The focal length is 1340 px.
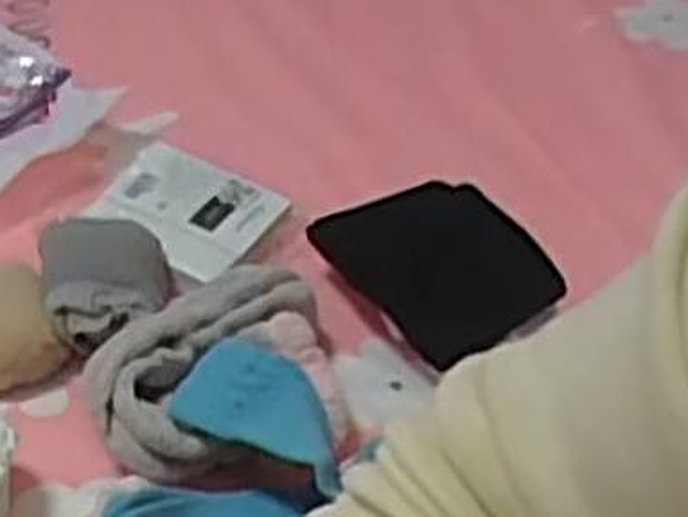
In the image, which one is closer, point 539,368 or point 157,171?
point 539,368

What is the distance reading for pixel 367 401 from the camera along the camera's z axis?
0.715m

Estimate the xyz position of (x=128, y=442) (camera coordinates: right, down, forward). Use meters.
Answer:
(-0.102, 0.087, 0.626)

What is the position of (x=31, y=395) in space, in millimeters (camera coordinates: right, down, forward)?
(-161, 71, 680)

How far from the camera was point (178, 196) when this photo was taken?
0.785 m

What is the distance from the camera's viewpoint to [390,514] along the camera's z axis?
0.356 metres

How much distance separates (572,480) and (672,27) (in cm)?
73.4

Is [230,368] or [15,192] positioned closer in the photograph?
[230,368]

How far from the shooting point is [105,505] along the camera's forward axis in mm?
597

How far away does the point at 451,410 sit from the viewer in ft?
1.192

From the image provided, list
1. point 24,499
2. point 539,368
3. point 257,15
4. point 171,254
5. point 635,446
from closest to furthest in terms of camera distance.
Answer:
point 635,446
point 539,368
point 24,499
point 171,254
point 257,15

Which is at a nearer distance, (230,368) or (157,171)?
(230,368)

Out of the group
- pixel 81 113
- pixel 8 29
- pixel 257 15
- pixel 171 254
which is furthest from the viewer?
pixel 257 15

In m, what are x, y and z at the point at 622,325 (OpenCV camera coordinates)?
(0.065, 0.016, 0.324)

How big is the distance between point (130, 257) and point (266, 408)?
5.83 inches

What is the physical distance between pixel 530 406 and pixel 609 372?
2.4cm

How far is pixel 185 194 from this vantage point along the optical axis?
786 millimetres

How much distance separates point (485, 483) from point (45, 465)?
0.354 meters

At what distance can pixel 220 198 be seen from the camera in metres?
0.786

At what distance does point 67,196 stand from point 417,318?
0.754 ft

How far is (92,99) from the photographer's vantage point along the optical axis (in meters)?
0.818

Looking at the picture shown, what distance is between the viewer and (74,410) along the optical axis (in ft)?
2.198

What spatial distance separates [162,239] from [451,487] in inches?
16.42
